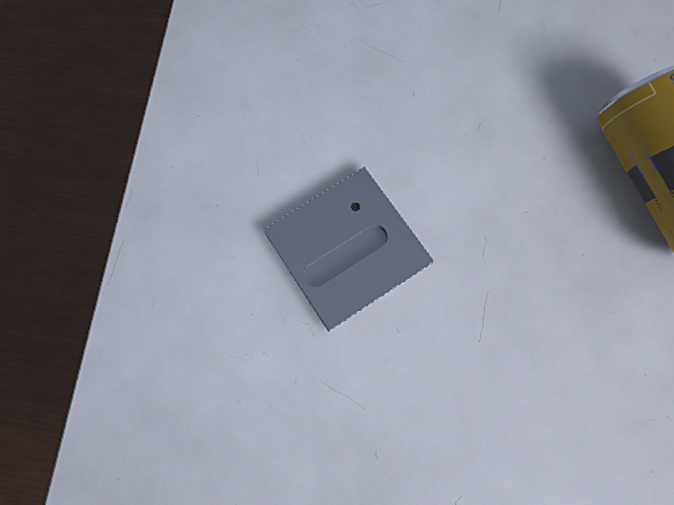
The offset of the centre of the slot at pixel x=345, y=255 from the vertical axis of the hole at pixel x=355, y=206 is 1.5 in.
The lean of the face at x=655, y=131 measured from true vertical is 39°.
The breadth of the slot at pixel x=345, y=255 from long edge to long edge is 0.7 in.
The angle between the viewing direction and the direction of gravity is 13°.
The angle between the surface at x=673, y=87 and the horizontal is 15°.
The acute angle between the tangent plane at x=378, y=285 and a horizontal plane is 0°.
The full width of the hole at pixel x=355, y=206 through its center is 0.3 in.
